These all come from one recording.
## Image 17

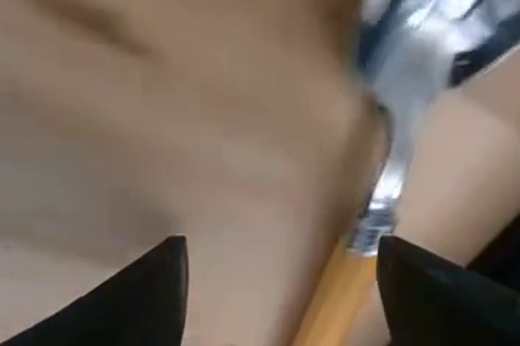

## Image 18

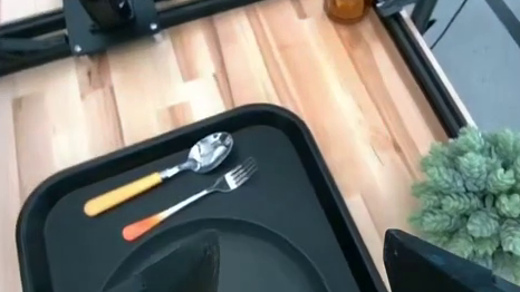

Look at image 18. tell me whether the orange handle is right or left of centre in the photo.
left
